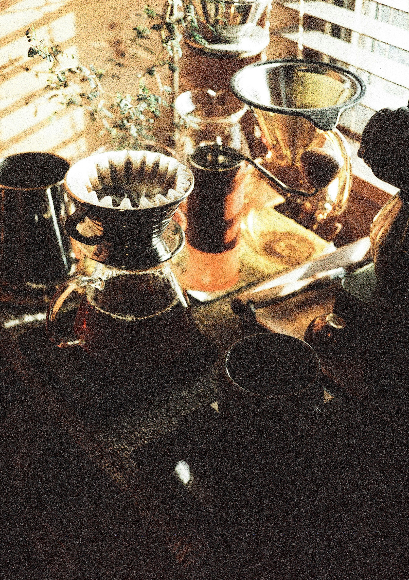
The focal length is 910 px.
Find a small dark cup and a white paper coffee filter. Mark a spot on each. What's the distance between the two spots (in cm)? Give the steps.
Small dark cup: pixel (270, 386), depth: about 78.7 cm
White paper coffee filter: pixel (128, 180), depth: about 85.5 cm
Difference in the image plane: about 22.5 cm
Depth difference = 85.5 - 78.7 = 6.8 cm
Total distance = sqrt(difference in the image plane^2 + depth difference^2) = sqrt(22.5^2 + 6.8^2) = 23.5 cm
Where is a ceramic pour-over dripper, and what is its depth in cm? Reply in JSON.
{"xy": [127, 207], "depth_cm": 77.7}
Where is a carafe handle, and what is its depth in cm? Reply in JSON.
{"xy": [59, 304], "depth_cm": 83.6}
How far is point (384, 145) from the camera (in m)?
0.776
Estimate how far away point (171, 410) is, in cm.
87.4
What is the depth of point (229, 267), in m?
1.038
